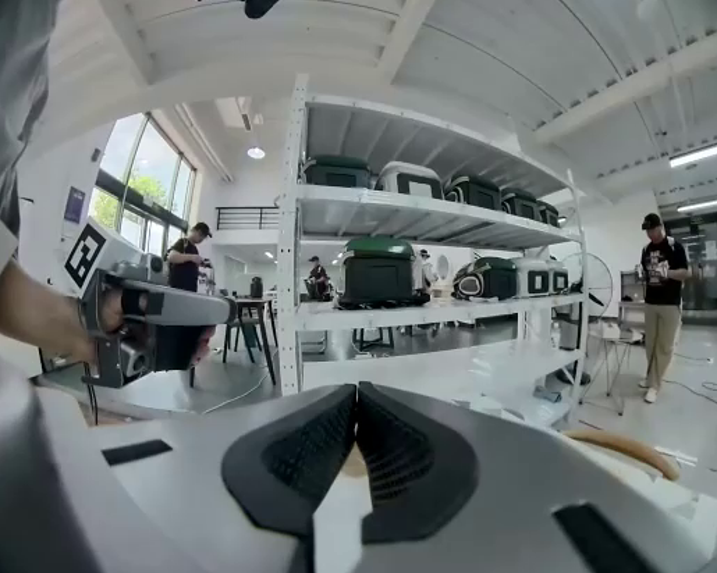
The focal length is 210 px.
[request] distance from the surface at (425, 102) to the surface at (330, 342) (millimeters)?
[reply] 3087 mm.
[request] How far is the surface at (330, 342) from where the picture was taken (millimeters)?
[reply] 3077 mm.
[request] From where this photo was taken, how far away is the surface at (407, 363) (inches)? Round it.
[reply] 47 in.
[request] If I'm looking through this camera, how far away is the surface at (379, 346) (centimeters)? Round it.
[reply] 278 cm.
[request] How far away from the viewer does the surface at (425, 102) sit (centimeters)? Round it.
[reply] 137 cm.
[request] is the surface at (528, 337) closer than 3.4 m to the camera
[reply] Yep.
